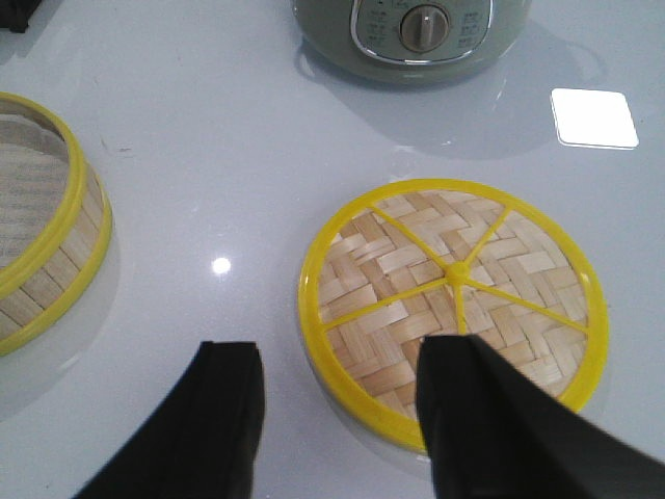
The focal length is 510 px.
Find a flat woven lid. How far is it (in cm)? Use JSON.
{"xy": [451, 300], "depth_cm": 34.8}
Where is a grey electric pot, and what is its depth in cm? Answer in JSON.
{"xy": [421, 31], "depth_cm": 43.4}
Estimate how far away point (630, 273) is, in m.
0.406
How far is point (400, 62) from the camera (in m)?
0.463
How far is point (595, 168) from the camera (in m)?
0.465
